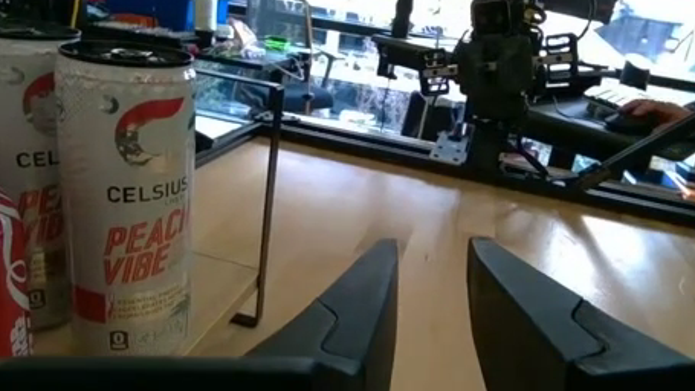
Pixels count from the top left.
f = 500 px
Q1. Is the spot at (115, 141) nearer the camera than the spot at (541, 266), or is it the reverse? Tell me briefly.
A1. the spot at (115, 141)

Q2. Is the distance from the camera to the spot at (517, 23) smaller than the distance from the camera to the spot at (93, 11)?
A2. yes

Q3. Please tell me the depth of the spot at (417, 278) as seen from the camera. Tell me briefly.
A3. 46.6 centimeters from the camera.

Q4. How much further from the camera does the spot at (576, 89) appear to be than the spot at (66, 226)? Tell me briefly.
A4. The spot at (576, 89) is 99.9 centimeters farther back.

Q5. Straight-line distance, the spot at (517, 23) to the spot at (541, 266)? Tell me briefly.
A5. Roughly 28.1 centimeters in a straight line.

